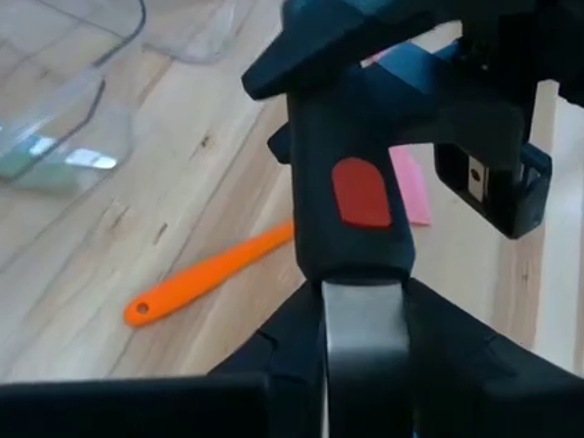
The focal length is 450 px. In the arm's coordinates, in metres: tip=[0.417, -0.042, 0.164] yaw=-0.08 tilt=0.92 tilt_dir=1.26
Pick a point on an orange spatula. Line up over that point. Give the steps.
Orange spatula: pixel (211, 272)
Going straight down, the gripper lands at: (365, 299)
Gap right in the image ≈ -0.034 m
Gap up in the image ≈ 0.073 m
Image right, in the arm's axes = (cos(yaw), sin(yaw)) = (cos(-0.08), sin(-0.08)) = (0.997, -0.080)
Image up, in the arm's axes = (-sin(yaw), cos(yaw)) = (0.080, 0.997)
Move = gap right × image right + gap up × image up = -0.034 × (0.997, -0.080) + 0.073 × (0.080, 0.997) = (-0.028, 0.076) m
Goal = tip + move = (0.417, -0.042) + (-0.028, 0.076) = (0.389, 0.034) m
Length of the move = √((-0.028)² + 0.076²) = 0.081 m
Lined up to begin with (within 0.02 m)? 0.081 ≥ 0.02, so no
